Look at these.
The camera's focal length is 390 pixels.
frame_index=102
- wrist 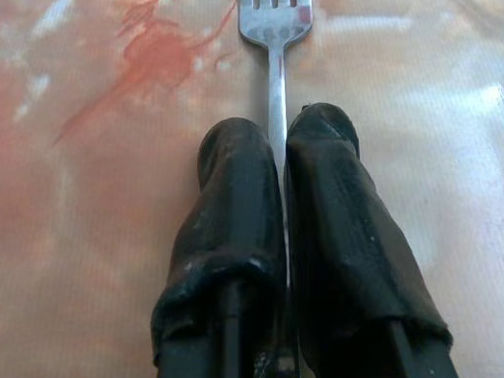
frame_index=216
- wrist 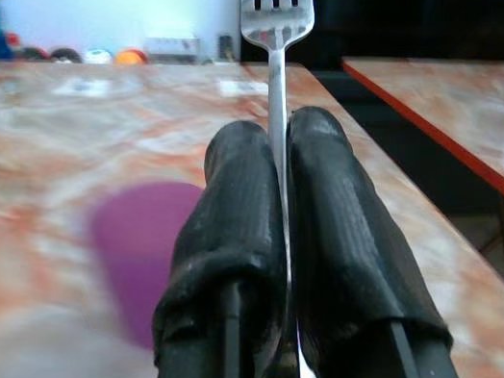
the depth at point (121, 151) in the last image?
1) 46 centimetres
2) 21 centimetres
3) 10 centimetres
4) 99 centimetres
1

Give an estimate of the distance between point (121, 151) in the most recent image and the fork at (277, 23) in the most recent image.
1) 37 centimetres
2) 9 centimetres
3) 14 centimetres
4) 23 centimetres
1

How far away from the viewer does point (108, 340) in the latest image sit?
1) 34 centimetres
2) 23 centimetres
2

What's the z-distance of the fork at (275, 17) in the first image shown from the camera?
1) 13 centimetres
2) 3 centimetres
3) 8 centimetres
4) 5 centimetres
1

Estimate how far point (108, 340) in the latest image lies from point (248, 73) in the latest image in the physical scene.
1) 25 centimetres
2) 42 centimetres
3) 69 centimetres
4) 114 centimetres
3

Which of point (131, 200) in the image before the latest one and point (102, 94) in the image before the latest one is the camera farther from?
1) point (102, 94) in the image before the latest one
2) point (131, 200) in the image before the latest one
1

